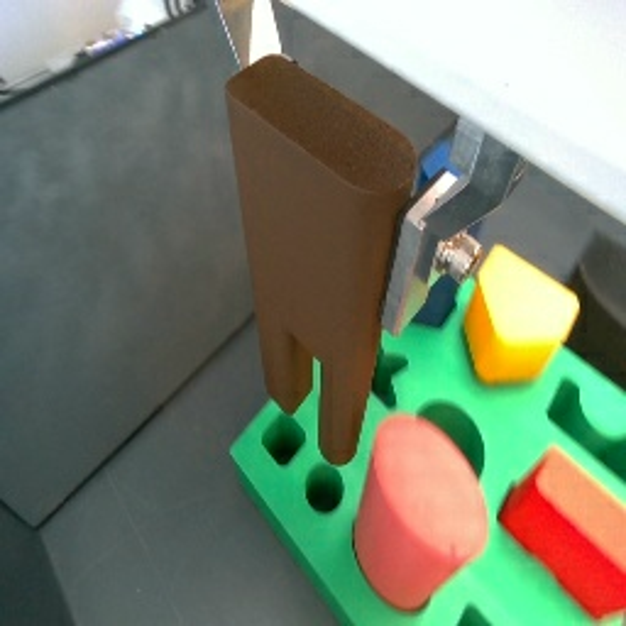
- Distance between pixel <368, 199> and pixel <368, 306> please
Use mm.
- 39 millimeters.
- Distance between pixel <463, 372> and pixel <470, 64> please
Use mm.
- 259 millimeters.
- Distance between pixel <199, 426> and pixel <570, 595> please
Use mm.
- 280 millimeters.
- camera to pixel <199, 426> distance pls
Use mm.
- 337 millimeters.
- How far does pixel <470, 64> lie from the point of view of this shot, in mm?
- 68 millimeters.
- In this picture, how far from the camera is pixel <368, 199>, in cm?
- 10.6 centimeters.
